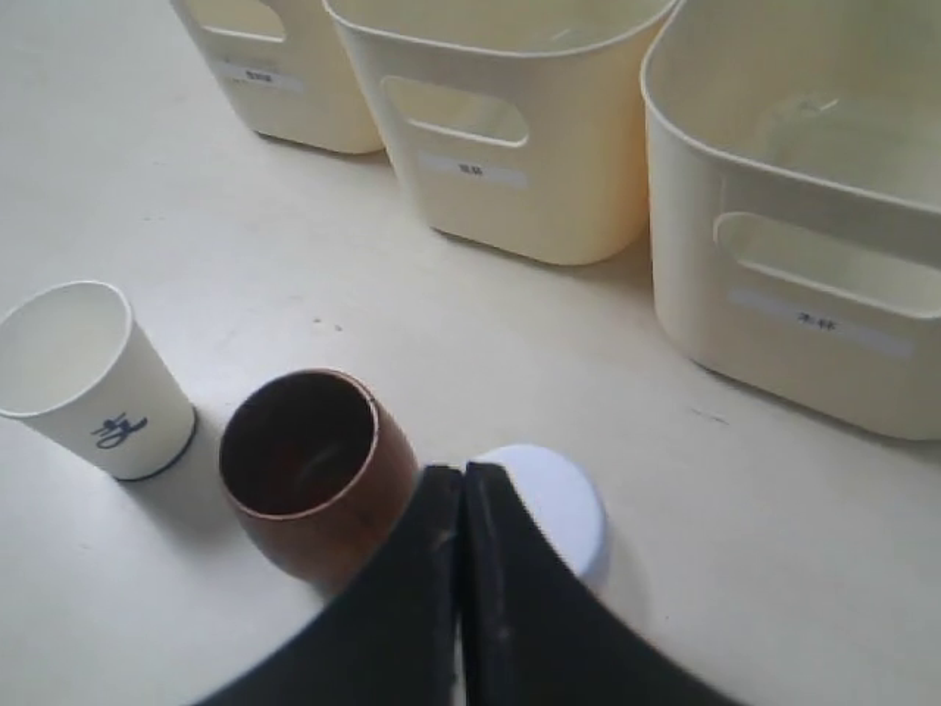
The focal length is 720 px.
Do we move right or left to line up with the cup seen at (80, 396)?
Answer: left
Along the tool's pointing axis, how far past the tip is the white cap? Round it.
Answer: 4 centimetres
Are you pointing at the white cap closely enough that the miss is under 2 centimetres?
Answer: no
What forward distance along the tool axis separates the fingertips from the cup seen at (80, 396)? Round it.
Answer: 18 centimetres
